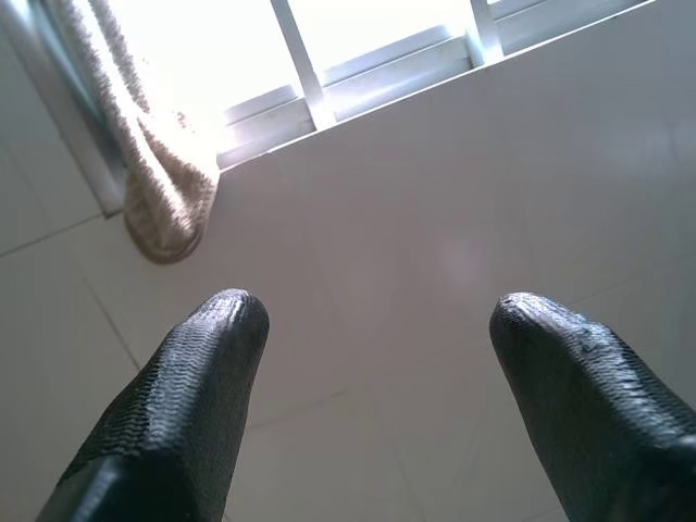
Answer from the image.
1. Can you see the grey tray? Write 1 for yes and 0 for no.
0
2. Can you tell me whether the spot at (392, 382) or the spot at (294, 149) is closer to the camera?
the spot at (294, 149)
3. Find the depth of the beige cloth. I need it in cm. Write "none" for anything that's not in the picture.
around 32.3 cm
